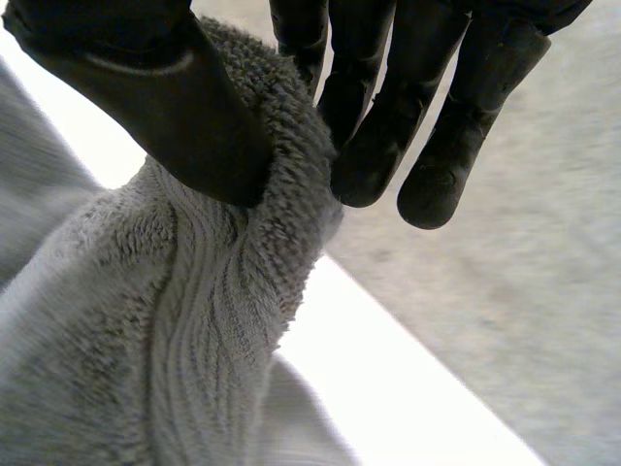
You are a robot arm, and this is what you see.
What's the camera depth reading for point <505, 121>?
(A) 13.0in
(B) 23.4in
(B) 23.4in
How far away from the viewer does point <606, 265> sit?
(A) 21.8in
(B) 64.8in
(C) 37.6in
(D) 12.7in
(A) 21.8in
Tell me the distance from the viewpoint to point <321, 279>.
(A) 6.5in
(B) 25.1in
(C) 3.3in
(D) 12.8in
(B) 25.1in
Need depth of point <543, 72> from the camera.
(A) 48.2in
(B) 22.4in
(B) 22.4in
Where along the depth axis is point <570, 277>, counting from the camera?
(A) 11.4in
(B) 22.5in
(B) 22.5in
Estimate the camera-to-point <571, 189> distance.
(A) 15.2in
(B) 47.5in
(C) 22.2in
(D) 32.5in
(C) 22.2in
